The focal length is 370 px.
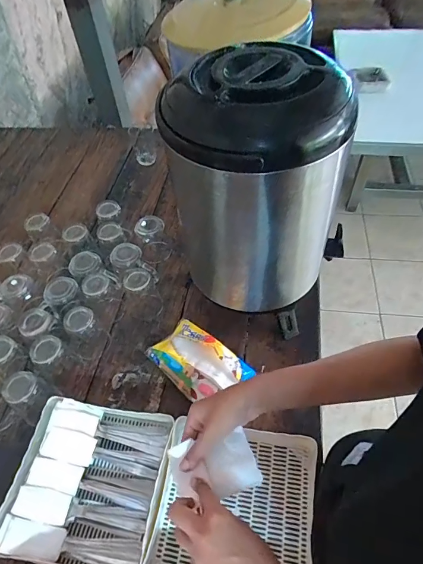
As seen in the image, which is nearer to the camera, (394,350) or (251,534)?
(251,534)

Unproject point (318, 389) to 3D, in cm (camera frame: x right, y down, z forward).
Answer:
(12.4, 12.6, 42.7)

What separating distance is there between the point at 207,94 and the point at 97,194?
57.8 cm

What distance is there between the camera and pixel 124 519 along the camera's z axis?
0.525 meters

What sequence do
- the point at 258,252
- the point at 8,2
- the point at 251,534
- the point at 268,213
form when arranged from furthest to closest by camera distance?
1. the point at 8,2
2. the point at 258,252
3. the point at 268,213
4. the point at 251,534

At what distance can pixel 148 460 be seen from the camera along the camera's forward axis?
1.848ft

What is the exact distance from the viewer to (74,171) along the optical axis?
103.3cm

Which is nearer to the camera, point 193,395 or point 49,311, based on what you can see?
point 193,395

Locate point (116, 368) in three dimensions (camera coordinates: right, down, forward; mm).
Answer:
(-174, 160, 672)

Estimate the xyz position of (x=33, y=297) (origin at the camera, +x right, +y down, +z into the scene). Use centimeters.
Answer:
(-37.6, 3.3, 77.4)

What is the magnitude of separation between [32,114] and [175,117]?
125.8cm

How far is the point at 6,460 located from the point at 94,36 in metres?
1.059

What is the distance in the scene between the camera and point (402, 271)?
5.214ft

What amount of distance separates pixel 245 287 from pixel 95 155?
0.742 meters

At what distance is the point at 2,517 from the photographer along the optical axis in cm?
49.8

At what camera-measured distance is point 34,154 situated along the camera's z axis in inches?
45.51

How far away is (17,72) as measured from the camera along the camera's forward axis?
1287 mm

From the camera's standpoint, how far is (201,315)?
754mm

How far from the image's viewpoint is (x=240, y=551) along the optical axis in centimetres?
33.1

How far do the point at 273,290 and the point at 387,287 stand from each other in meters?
1.142

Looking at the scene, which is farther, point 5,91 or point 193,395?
point 5,91

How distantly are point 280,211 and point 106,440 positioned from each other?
0.432 meters

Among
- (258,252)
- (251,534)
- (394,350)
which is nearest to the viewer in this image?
(251,534)
